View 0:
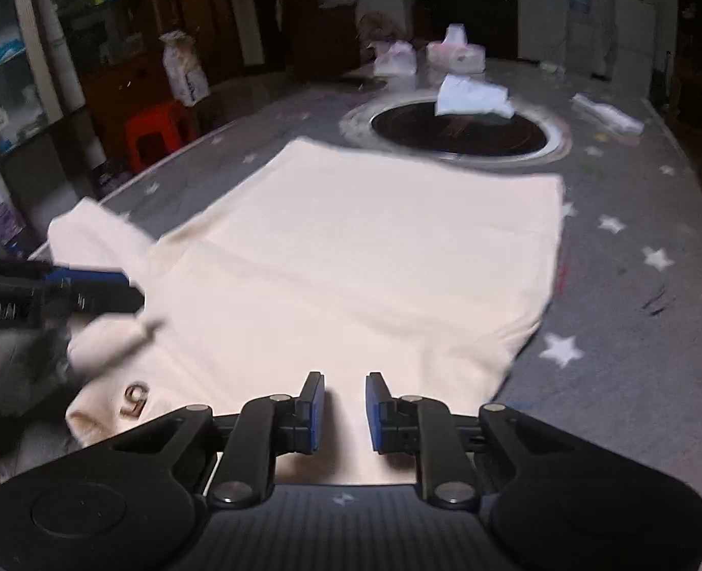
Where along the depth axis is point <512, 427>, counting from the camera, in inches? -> Somewhere near 3.1 inches.
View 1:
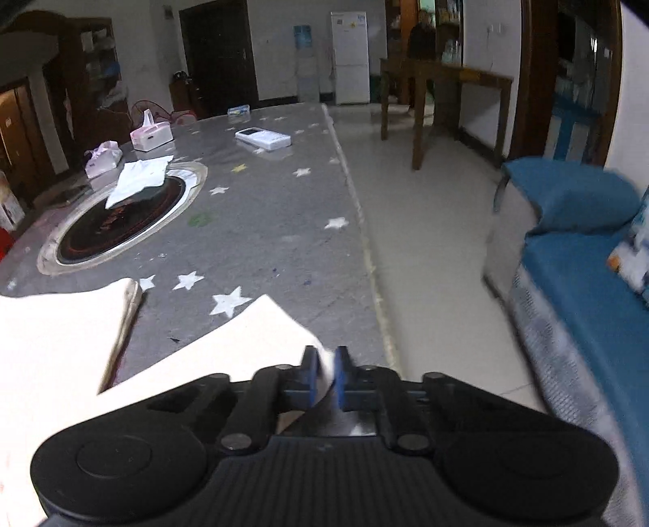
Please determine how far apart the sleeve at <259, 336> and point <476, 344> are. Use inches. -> Looks like 37.4 inches.
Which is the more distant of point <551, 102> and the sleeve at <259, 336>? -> Point <551, 102> is the farther one.
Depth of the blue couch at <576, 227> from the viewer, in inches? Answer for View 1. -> Approximately 27.8 inches.
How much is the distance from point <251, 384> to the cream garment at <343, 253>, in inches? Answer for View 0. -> Looks like 4.5 inches.
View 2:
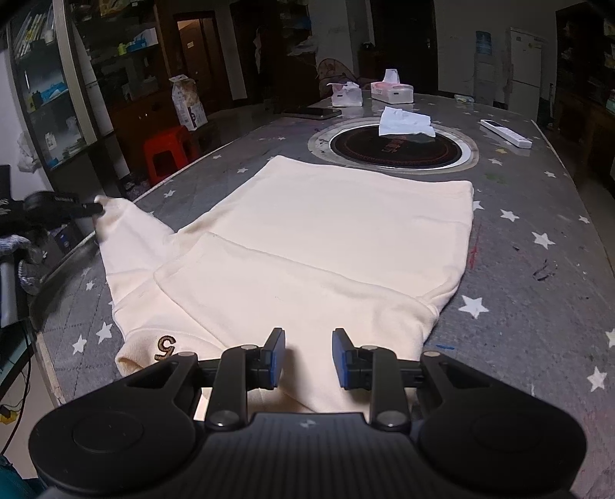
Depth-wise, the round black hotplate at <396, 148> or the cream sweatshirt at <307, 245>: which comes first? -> Going with the cream sweatshirt.
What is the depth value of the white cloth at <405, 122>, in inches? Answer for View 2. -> It's about 20.9 inches away.
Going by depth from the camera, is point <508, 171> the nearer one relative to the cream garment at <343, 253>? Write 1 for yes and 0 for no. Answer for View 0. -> 0
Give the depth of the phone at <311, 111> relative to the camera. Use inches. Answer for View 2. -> Roughly 26.6 inches.
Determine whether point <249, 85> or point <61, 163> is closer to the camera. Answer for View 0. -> Point <61, 163> is closer.
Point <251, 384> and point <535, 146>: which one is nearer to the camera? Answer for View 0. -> Point <251, 384>.
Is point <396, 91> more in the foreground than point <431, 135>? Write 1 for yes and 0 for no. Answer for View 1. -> 0
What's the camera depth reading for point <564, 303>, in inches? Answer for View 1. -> Roughly 23.1 inches from the viewpoint.
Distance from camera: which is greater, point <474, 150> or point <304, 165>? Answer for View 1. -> It would be point <474, 150>.
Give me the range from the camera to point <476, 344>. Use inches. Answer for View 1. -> Around 36.1 inches.
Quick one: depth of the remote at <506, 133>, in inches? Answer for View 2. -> Approximately 17.7 inches.
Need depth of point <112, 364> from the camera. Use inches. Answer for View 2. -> Approximately 7.4 inches.
